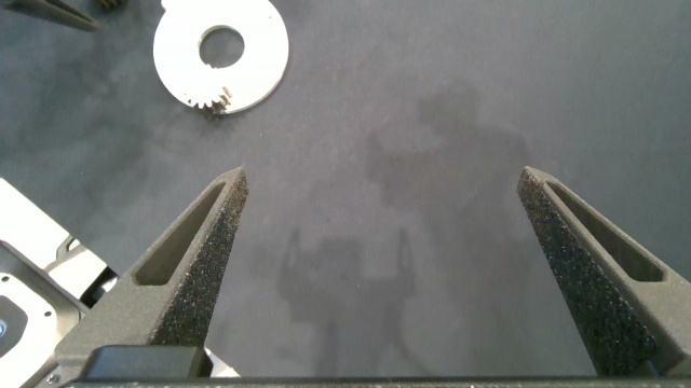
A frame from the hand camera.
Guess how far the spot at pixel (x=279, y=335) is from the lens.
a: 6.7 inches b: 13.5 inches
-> b
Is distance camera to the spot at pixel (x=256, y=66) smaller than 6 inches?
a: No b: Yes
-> a
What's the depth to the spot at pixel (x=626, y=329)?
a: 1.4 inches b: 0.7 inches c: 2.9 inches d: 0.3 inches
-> c
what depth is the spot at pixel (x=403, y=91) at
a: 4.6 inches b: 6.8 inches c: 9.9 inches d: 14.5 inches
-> d
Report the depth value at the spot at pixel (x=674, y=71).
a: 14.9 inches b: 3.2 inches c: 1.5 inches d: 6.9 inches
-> a
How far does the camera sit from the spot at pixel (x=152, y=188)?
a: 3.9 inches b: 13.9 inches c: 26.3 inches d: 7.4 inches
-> b
